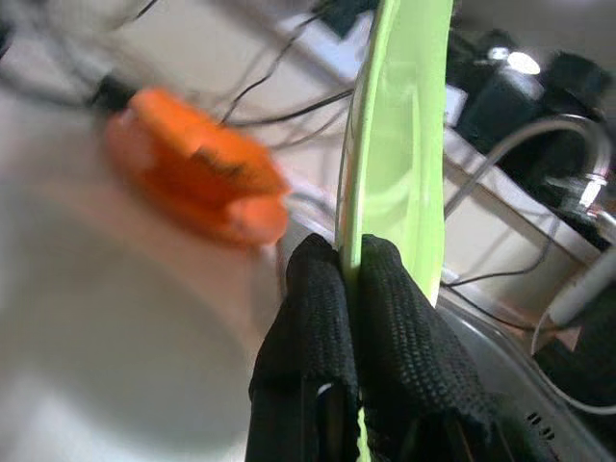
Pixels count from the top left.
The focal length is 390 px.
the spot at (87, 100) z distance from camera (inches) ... 17
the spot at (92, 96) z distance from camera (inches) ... 18
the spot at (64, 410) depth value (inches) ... 6
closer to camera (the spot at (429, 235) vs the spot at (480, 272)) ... spot at (429, 235)
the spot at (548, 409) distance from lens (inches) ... 24
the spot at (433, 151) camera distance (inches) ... 8
